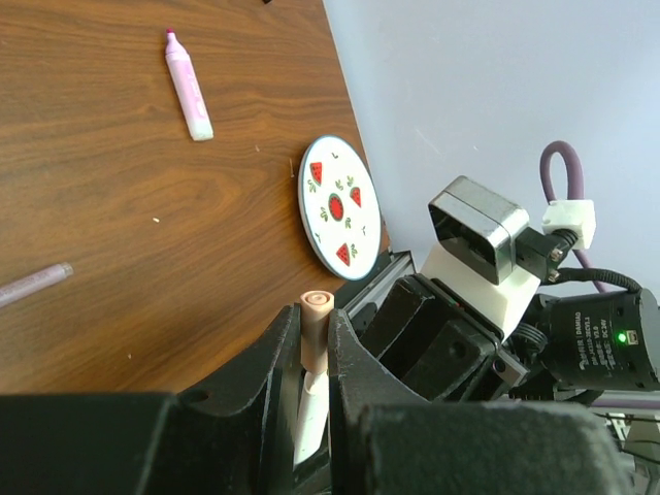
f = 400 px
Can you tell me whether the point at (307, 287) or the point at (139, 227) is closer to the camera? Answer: It's the point at (139, 227).
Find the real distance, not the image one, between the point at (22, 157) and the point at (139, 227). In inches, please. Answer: Estimated: 4 inches.
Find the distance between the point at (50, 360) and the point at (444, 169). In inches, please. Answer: Just about 24 inches.
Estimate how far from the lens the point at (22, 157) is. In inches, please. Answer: That's 10 inches.
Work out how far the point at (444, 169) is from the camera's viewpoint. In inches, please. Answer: The point at (444, 169) sits about 28 inches away.
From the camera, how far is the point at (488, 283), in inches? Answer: It's roughly 8 inches from the lens.
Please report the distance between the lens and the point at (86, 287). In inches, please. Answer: 11 inches, roughly.
